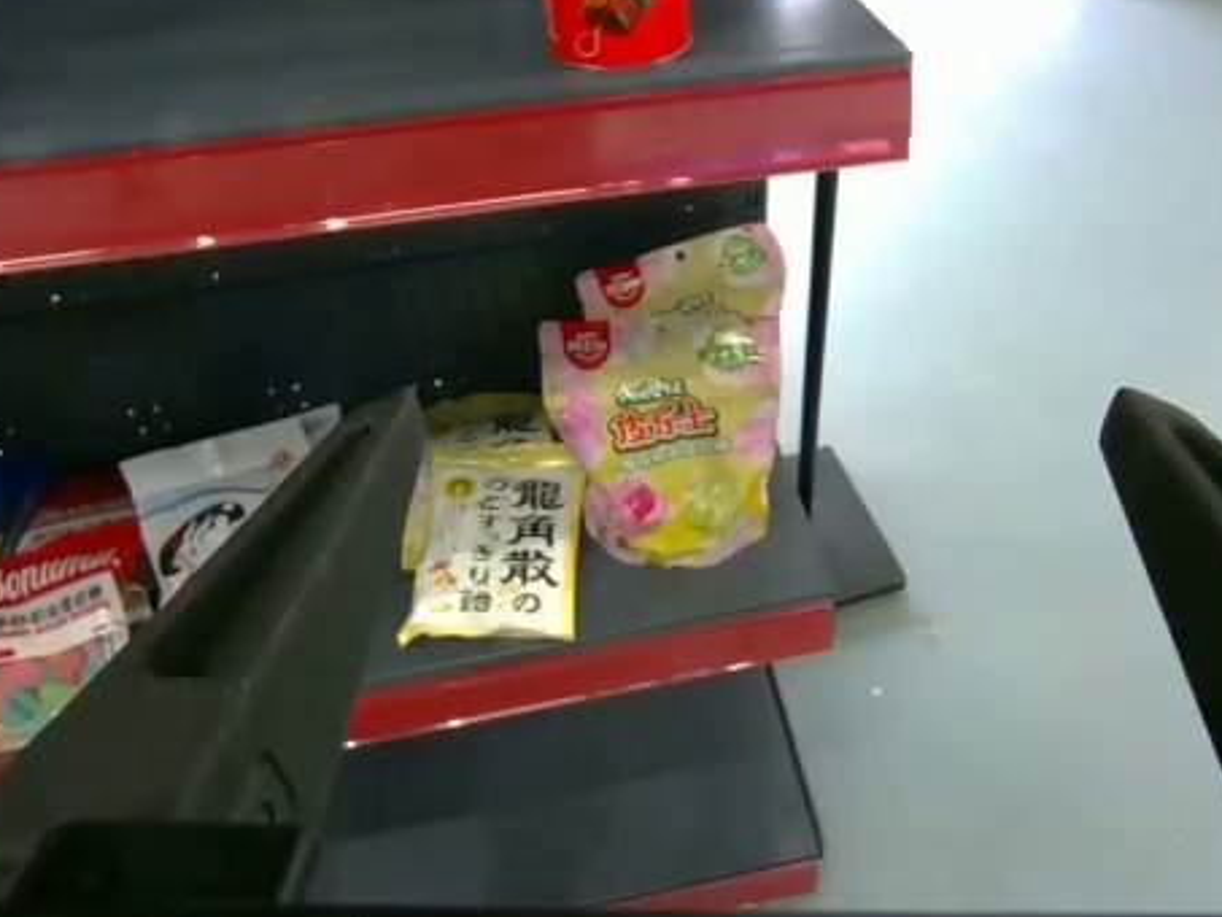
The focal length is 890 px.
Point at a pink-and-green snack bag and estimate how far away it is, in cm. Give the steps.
Pixel: (659, 384)
Opposite edges: (565, 442), (772, 442)
Size in the image = 772 − 565 = 207 px
Real size ≈ 15.2 cm
Distance from the camera = focal length × real size / size in the image = 890 × 15.2 / 207 = 65.4 cm
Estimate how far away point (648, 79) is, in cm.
37.1
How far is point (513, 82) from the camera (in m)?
0.374
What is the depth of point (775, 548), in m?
0.725
